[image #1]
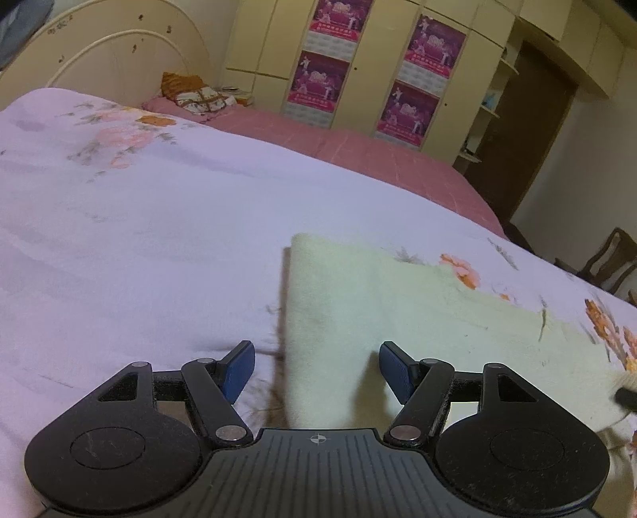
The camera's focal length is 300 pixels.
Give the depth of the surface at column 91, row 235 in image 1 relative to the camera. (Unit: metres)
0.17
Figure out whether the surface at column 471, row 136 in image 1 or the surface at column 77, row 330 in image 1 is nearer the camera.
surface at column 77, row 330 in image 1
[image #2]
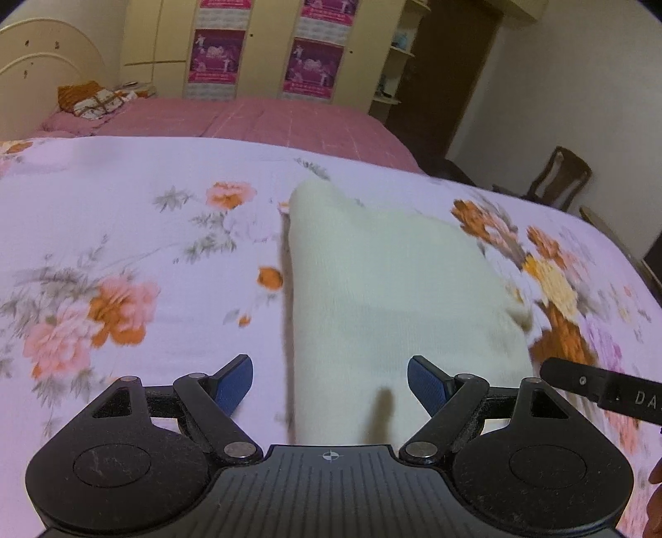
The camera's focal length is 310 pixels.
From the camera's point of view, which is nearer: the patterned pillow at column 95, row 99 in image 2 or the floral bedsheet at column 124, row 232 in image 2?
floral bedsheet
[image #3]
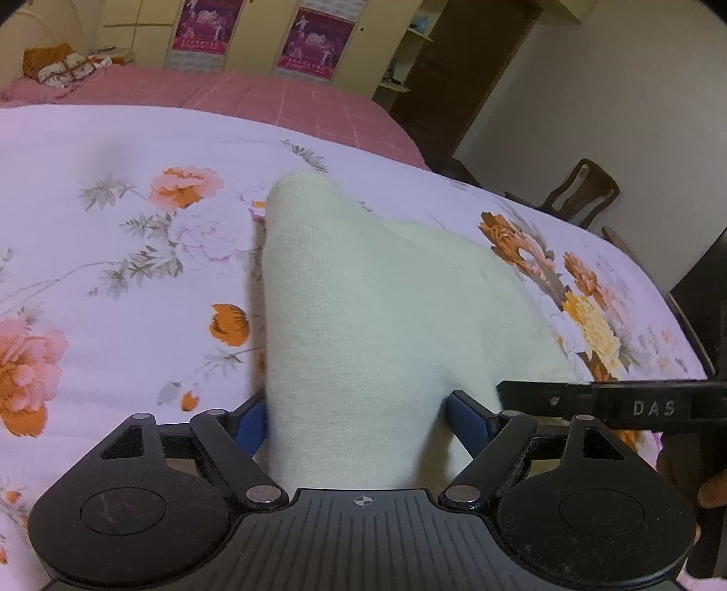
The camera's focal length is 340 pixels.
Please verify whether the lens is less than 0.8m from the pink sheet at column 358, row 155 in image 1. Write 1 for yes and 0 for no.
0
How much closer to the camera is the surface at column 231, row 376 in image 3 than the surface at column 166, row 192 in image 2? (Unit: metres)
0.14
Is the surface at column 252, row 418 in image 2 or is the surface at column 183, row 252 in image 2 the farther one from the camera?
surface at column 183, row 252 in image 2
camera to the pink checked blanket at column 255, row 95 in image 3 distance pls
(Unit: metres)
1.12
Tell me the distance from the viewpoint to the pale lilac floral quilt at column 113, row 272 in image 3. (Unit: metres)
0.14
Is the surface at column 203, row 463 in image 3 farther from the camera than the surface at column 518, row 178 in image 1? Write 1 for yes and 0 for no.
0
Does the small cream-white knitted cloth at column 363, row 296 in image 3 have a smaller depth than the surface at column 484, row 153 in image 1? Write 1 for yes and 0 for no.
1
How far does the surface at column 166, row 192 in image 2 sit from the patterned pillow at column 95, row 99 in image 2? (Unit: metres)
1.66
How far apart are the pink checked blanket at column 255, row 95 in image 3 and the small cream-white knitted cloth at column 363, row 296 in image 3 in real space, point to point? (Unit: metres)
1.39
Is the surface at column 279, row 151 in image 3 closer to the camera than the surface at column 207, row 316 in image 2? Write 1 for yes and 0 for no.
0
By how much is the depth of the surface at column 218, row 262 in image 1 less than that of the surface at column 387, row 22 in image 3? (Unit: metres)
1.46
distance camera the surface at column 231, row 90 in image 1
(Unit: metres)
1.97
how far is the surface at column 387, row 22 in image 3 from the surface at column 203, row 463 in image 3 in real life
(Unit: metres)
2.55
